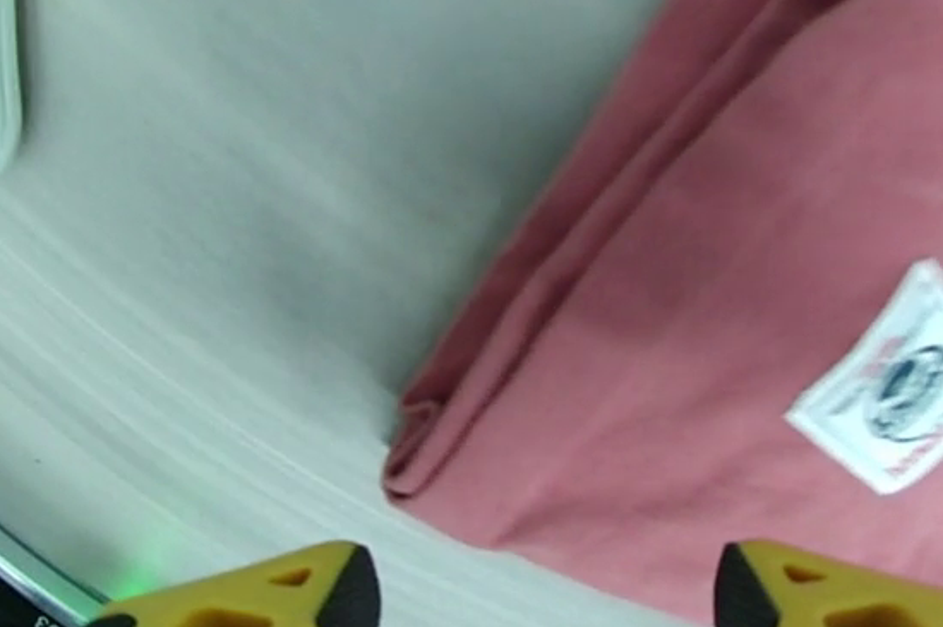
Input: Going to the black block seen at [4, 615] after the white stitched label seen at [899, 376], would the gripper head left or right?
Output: left
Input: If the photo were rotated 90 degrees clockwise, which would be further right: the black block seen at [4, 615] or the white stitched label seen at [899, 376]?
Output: the white stitched label
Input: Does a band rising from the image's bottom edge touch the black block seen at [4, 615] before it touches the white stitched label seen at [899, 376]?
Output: yes
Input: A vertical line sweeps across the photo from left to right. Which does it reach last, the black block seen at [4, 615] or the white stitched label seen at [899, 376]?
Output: the white stitched label
